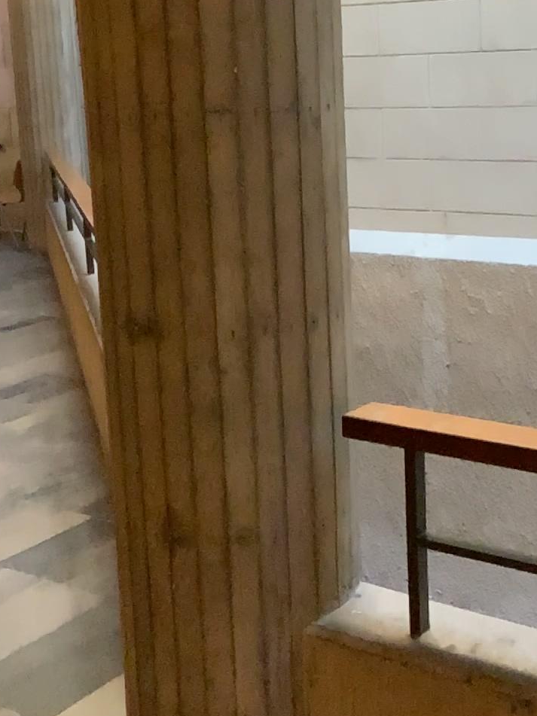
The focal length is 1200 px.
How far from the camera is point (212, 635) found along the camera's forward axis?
2.53m

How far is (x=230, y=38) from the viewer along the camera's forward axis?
2.21 metres

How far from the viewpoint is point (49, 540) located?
419cm

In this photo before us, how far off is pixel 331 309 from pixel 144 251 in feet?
1.30

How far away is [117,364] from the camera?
240 cm

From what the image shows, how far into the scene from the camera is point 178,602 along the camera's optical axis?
2.53 meters

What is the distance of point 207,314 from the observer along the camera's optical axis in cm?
234

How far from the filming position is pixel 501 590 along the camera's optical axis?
8.22 feet

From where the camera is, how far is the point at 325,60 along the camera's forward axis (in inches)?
92.4

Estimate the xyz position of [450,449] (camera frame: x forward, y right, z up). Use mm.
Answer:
(2341, 352, -177)

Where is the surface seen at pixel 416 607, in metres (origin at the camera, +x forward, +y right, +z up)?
(2.48, 0.30, -0.50)

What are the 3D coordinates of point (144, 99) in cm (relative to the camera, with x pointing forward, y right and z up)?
(225, -23, 49)

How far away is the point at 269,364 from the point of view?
7.84 feet
